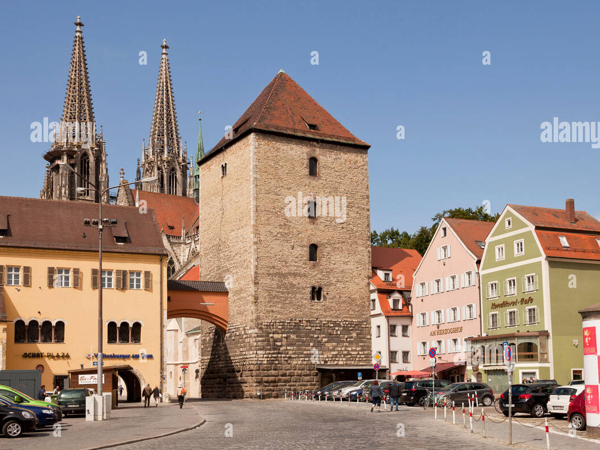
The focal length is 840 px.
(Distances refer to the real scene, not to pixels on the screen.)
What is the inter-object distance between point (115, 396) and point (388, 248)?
33.9 m

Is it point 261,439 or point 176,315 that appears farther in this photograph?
point 176,315

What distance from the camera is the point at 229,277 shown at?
62287 mm

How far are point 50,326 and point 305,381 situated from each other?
18.1 meters

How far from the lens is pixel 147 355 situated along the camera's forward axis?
52.2 meters

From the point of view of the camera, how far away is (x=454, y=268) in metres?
62.6

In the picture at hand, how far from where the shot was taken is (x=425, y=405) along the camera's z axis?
134 ft

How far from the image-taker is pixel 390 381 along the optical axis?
4745 centimetres

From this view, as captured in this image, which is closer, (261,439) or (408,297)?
(261,439)

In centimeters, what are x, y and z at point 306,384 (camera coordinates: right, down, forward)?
(46, 1113, 5863)

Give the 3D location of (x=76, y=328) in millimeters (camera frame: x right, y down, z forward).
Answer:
(-13432, 6211, 50785)

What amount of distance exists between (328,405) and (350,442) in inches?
873

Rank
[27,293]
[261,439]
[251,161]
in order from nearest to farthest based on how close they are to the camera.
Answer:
1. [261,439]
2. [27,293]
3. [251,161]

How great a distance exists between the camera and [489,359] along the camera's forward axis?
5596cm

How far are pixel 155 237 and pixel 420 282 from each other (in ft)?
75.1

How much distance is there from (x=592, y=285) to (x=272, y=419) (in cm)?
2992

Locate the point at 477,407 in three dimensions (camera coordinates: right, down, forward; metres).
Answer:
(8.52, 8.79, 40.23)

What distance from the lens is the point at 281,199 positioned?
6037 cm

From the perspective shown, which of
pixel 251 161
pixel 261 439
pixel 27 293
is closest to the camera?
pixel 261 439

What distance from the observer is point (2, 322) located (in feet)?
157

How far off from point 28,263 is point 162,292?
27.3ft

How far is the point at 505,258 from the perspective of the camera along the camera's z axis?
2234 inches

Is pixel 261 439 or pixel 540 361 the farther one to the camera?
pixel 540 361
